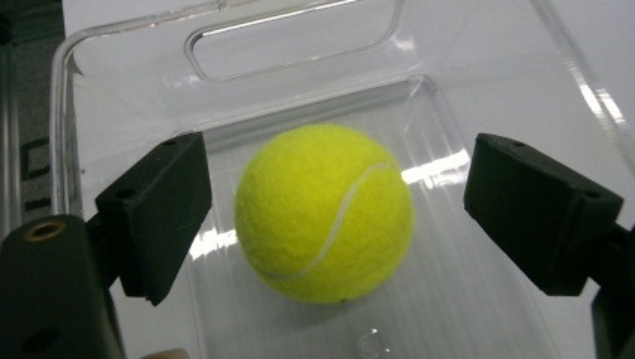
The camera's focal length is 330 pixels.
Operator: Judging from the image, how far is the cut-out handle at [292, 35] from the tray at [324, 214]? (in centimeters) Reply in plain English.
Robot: The cut-out handle at [292, 35] and the tray at [324, 214] are 15.0 cm apart.
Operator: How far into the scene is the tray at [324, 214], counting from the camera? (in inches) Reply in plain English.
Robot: In camera coordinates, the tray at [324, 214] has a depth of 3.3 in.
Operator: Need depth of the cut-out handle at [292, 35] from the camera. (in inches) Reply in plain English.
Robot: The depth of the cut-out handle at [292, 35] is 7.8 in.
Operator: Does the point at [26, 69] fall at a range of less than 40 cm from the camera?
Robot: No
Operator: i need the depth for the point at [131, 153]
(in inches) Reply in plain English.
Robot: The point at [131, 153] lies at roughly 6.9 in from the camera.
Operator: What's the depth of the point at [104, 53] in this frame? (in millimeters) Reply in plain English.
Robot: Relative to the camera, the point at [104, 53] sits at a depth of 114 mm.
